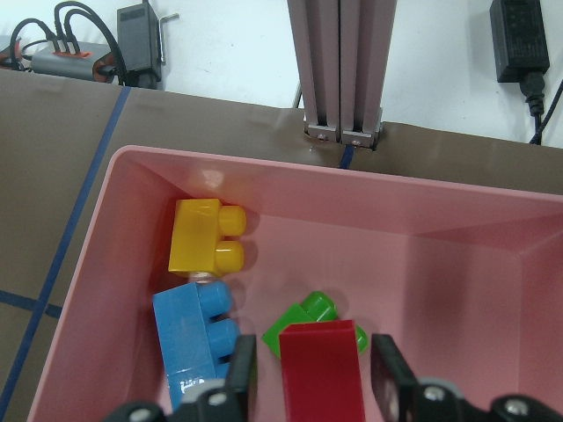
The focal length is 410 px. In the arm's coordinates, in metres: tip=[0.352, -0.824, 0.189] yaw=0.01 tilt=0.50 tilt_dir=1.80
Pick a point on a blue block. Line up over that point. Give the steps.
Blue block: at (196, 340)
Spot straight below the gripper: (313, 358)
Error right in the image ≈ -0.101 m
Error up in the image ≈ 0.020 m
Image right, in the arm's axes = (cos(yaw), sin(yaw)) = (cos(0.01), sin(0.01)) = (1.000, 0.010)
Image up, in the arm's axes = (-sin(yaw), cos(yaw)) = (-0.010, 1.000)
Move = error right × image right + error up × image up = -0.101 × (1.000, 0.010) + 0.020 × (-0.010, 1.000) = (-0.101, 0.019) m
Goal = tip + move = (0.352, -0.824) + (-0.101, 0.019) = (0.251, -0.805) m
Distance to move = √((-0.101)² + 0.019²) = 0.103 m
Already lined up (within 0.02 m)? 0.103 ≥ 0.02, so no
